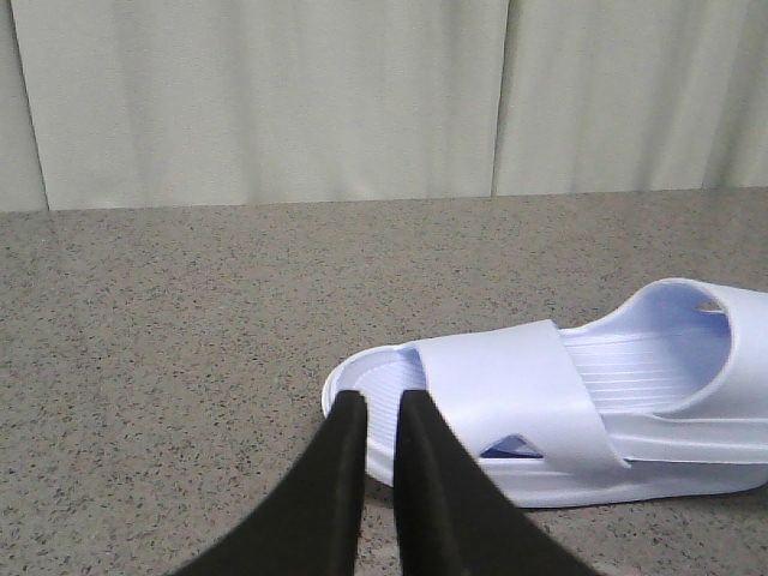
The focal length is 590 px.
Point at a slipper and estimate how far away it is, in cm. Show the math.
Pixel: (622, 438)
Endpoints: (542, 322), (559, 506)
Apparent size = sqrt((559 - 542)^2 + (506 - 322)^2) = 185 px
Physical size: about 9.2 cm
Distance from the camera = focal length * physical size / apparent size = 590 * 9.2 / 185 = 29.3 cm
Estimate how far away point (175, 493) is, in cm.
28.3
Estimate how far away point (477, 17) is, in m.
0.548
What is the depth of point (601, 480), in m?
0.279
